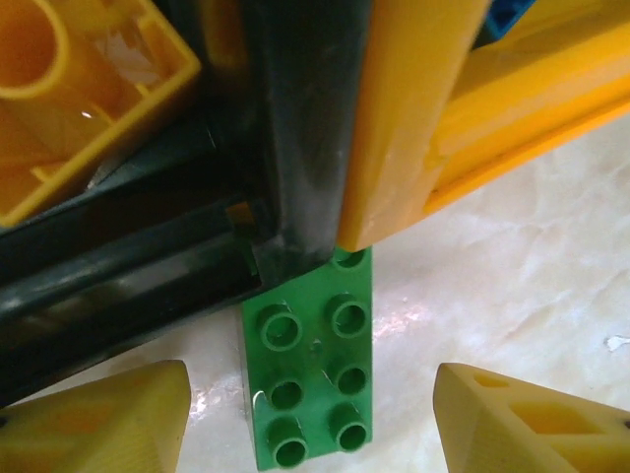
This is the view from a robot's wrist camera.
Q1. At a constant speed, which of the yellow lego at [78, 90] or the green lego at [310, 370] would the camera reach later if heading straight for it?
A1. the green lego

Q2. Suppose two grippers wait at opposite side edges of the image. Which one, left or right, has the shorter reach to the orange bin at [413, 100]?
A2. right

Q3. If the image were rotated 180 degrees in its own plane, which side of the yellow lego at [78, 90] would the green lego at [310, 370] be on, left or right?
A3. left

Q4. If you traced a finger across the picture starting from its left side, would it hit the green lego at [310, 370] after the yellow lego at [78, 90]?
A4. yes

